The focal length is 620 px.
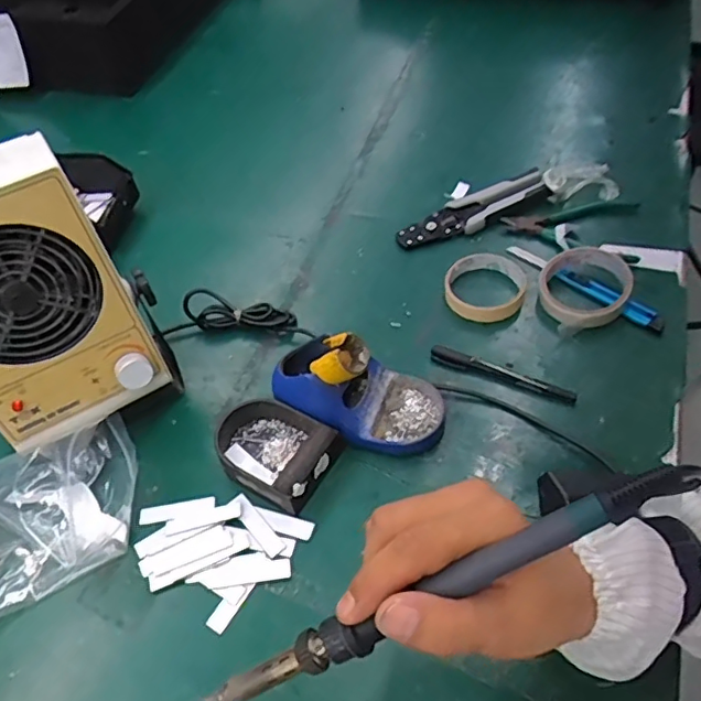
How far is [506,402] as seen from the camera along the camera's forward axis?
1.839ft

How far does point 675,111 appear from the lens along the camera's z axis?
82.9cm

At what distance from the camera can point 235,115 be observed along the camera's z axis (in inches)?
35.46

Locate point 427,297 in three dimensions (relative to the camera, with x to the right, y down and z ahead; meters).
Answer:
(0.080, -0.056, 0.648)

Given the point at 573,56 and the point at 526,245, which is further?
the point at 573,56

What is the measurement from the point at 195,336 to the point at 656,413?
0.449m

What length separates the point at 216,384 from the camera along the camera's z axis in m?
0.609

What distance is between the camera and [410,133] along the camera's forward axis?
2.742ft

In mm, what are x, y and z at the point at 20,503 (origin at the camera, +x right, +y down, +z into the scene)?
(-263, 122, 494)

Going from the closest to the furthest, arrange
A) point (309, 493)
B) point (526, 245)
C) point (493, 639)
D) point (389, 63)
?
point (493, 639) < point (309, 493) < point (526, 245) < point (389, 63)

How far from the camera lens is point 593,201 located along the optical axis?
0.723 m

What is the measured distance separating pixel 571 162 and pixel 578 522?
25.03 inches

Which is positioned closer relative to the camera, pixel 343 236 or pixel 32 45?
pixel 343 236

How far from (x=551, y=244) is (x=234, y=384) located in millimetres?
371

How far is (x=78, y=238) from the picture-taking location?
0.452 meters

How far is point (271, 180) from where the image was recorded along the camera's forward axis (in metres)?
0.871

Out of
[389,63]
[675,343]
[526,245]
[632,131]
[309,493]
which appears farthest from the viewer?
[389,63]

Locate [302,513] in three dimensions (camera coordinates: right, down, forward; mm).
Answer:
(-40, 134, 511)

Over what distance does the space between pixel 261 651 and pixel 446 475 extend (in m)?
0.198

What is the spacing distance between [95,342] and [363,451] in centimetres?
24.0

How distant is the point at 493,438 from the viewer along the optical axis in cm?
54.1

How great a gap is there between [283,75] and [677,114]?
559 millimetres

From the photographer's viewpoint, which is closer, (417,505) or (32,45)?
(417,505)
